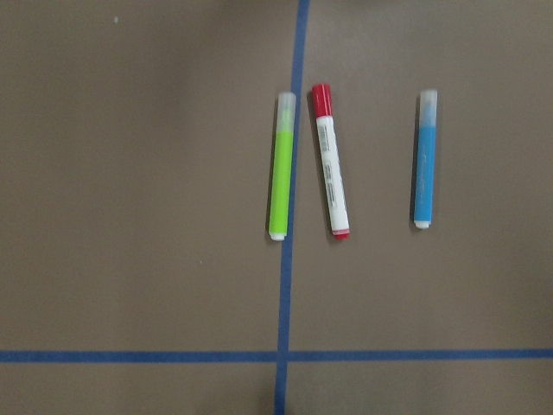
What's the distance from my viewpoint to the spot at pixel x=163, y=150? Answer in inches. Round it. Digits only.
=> 14
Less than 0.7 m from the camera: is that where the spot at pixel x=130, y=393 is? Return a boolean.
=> true
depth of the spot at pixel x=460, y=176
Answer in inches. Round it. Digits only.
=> 16
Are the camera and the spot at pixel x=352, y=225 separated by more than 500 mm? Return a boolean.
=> false
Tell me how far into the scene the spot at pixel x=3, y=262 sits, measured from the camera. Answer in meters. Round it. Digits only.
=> 0.32
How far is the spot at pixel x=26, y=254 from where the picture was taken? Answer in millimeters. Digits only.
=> 327
